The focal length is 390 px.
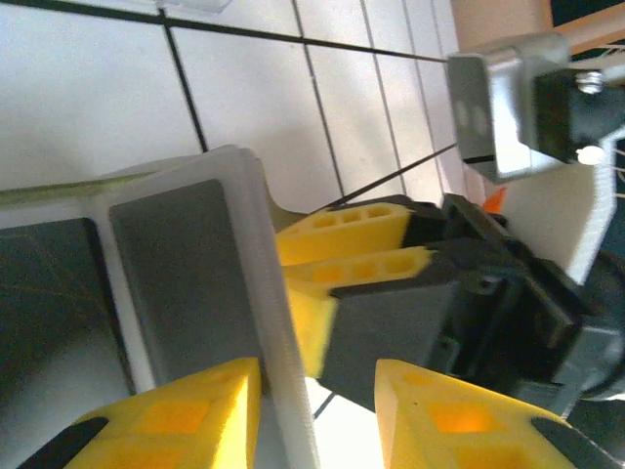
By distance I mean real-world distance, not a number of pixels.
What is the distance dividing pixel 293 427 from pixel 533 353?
78 millimetres

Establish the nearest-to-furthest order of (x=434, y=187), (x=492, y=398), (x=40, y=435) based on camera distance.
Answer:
(x=492, y=398)
(x=40, y=435)
(x=434, y=187)

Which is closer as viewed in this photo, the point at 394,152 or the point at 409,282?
the point at 409,282

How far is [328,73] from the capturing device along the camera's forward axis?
0.251m

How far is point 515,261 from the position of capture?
0.401 ft

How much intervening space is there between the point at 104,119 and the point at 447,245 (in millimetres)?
125

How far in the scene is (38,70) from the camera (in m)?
0.117

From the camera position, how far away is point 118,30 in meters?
0.139

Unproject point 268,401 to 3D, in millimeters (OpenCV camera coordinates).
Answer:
(-10, 38, 88)

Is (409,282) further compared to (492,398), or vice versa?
(409,282)

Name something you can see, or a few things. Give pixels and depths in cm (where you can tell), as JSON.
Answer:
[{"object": "card holder", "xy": [259, 293], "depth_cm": 9.2}, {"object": "dark grey panels", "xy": [176, 274]}]

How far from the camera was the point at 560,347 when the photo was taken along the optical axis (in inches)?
4.23

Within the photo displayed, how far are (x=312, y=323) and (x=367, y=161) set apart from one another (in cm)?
18.8

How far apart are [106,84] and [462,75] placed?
0.121 meters

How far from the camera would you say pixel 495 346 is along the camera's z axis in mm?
125

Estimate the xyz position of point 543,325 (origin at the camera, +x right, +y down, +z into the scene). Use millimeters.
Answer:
(68, 26, 112)

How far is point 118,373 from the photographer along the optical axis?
0.385 feet

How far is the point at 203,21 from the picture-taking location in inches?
6.74
